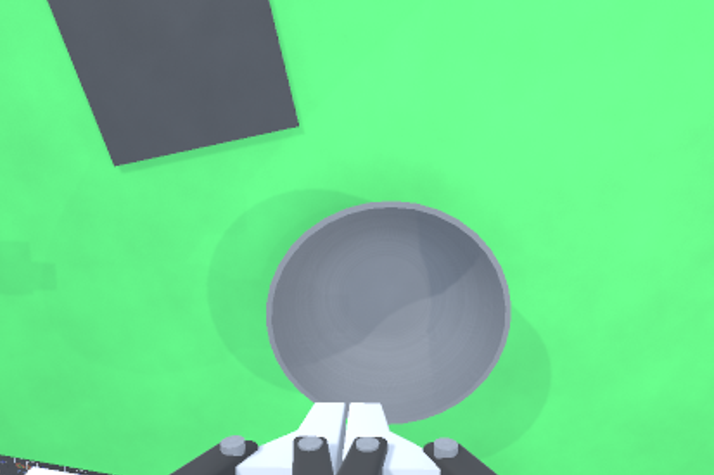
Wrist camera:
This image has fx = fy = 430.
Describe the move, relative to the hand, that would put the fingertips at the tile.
left 9.8cm, then up 13.0cm, then forward 14.0cm
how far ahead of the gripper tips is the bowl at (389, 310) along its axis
16.4cm
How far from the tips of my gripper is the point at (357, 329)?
16.7cm
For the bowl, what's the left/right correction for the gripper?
right 1.5cm
